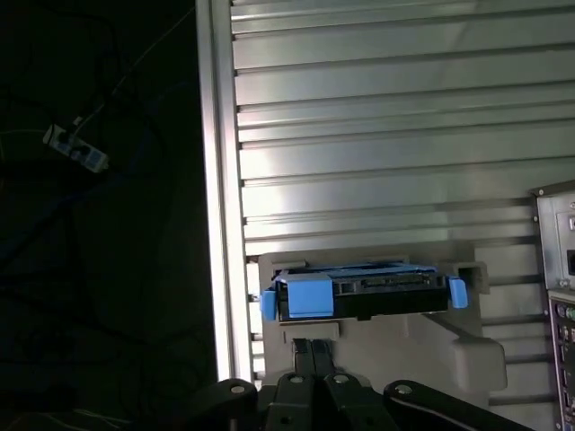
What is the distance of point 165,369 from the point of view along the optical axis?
1184mm

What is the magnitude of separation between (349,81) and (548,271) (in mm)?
278

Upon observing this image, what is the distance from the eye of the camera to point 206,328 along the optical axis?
1.185m

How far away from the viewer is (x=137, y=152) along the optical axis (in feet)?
4.011

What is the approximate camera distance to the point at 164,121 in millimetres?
1229

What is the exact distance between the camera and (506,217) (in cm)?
36.2

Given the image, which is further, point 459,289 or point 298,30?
point 298,30

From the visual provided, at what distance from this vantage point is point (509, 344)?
35.5 centimetres

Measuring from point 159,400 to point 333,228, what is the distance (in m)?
1.118

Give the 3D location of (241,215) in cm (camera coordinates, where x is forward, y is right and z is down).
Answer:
(37.2, -4.8, -0.5)

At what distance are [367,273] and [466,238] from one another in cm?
18.3

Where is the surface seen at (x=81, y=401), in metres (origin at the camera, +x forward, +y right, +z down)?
(1.184, -0.695, 0.613)

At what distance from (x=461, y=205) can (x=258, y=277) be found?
22.2 centimetres

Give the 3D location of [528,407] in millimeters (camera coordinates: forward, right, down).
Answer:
(351, 241, 187)

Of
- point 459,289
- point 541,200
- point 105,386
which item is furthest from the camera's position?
point 105,386

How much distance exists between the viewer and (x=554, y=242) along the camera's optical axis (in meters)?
0.345

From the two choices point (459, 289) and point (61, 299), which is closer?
point (459, 289)

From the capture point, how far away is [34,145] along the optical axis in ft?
3.994

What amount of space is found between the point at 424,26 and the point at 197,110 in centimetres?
98.7

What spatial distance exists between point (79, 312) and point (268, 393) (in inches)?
51.79

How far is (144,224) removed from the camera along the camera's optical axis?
3.963 ft

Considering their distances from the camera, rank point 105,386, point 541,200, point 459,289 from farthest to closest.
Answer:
point 105,386 → point 541,200 → point 459,289
